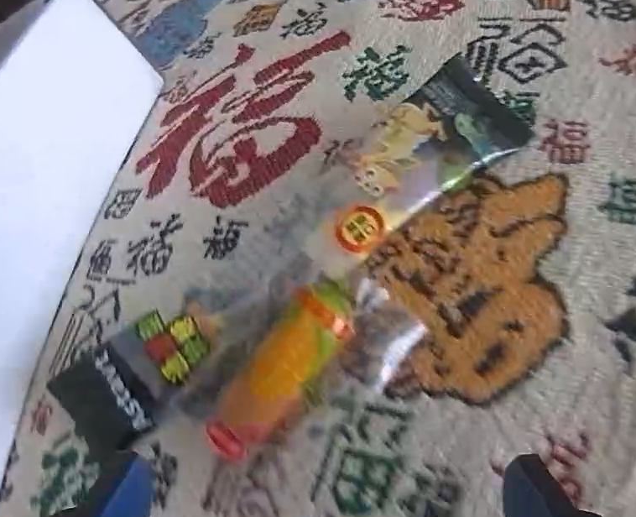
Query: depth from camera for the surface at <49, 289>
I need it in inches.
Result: 10.0 in
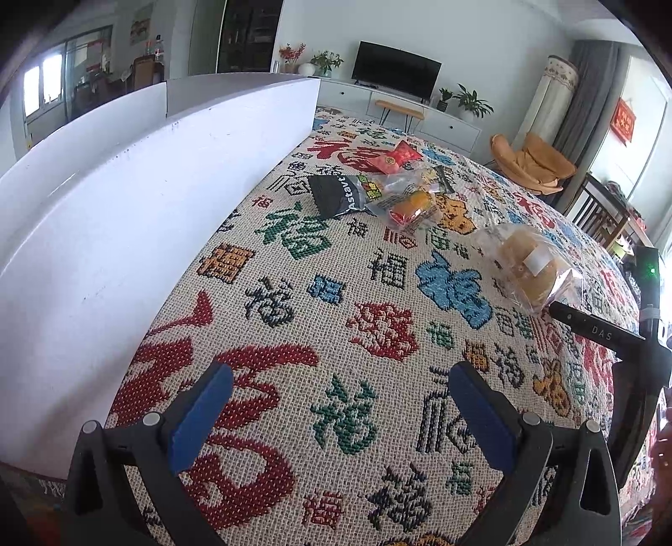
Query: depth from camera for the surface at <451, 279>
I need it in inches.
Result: 8.1 in
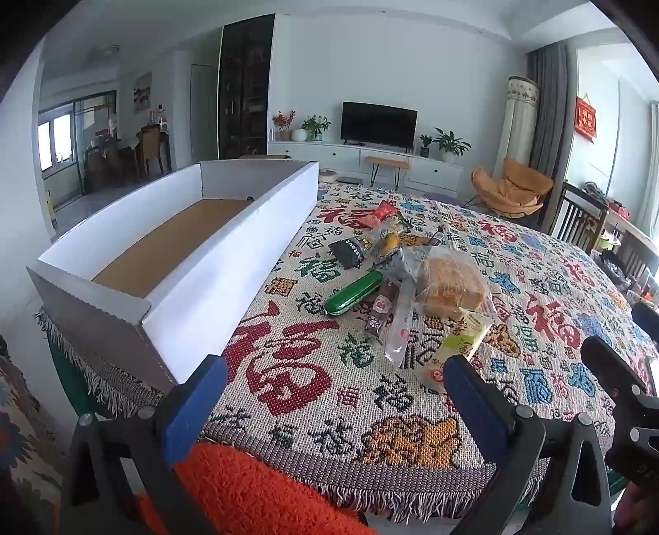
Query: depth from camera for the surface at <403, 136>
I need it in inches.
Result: 102.8 in
